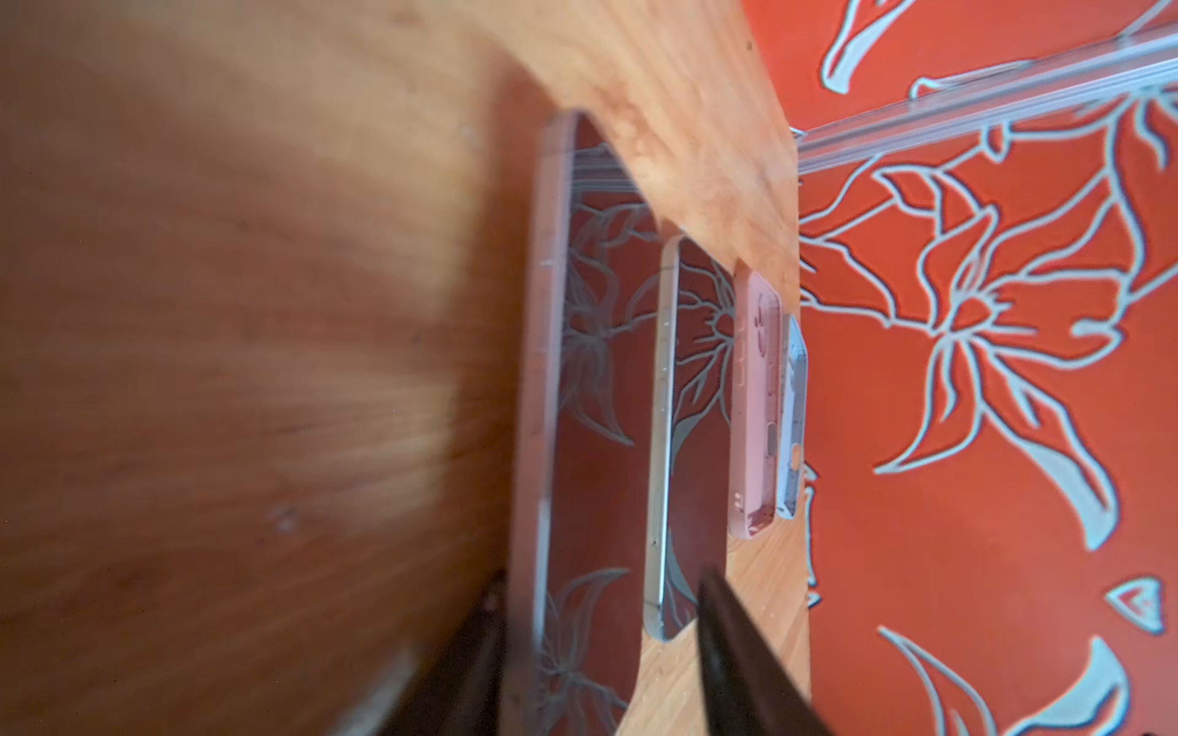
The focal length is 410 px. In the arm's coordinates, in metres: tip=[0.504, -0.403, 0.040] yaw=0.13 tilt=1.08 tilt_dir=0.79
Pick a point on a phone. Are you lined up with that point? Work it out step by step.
Phone: pixel (697, 292)
Where the gripper would land if lowered vertically: (532, 573)
Offset right in the image ≈ 0.087 m
Offset up in the image ≈ 0.083 m
Image right, in the arm's axes = (cos(yaw), sin(yaw)) = (cos(0.13), sin(0.13)) = (0.992, 0.130)
Image up, in the arm's axes = (-sin(yaw), cos(yaw)) = (-0.130, 0.992)
Move = offset right · image right + offset up · image up = 0.087 · (0.992, 0.130) + 0.083 · (-0.130, 0.992) = (0.076, 0.094) m
New position = tip + move = (0.504, -0.403) + (0.076, 0.094) = (0.580, -0.309) m
Length of the move = √(0.076² + 0.094²) = 0.121 m
Lined up (within 0.02 m)? 0.121 ≥ 0.02, so no
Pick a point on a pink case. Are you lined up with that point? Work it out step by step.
Pink case: pixel (750, 422)
Where the gripper would land if lowered vertically: (532, 573)
Offset right in the image ≈ 0.187 m
Offset up in the image ≈ 0.027 m
Image right, in the arm's axes = (cos(yaw), sin(yaw)) = (cos(0.13), sin(0.13)) = (0.992, 0.130)
Image up, in the arm's axes = (-sin(yaw), cos(yaw)) = (-0.130, 0.992)
Move = offset right · image right + offset up · image up = 0.187 · (0.992, 0.130) + 0.027 · (-0.130, 0.992) = (0.182, 0.051) m
New position = tip + move = (0.504, -0.403) + (0.182, 0.051) = (0.686, -0.352) m
Length of the move = √(0.182² + 0.051²) = 0.189 m
Lined up (within 0.02 m)? 0.189 ≥ 0.02, so no
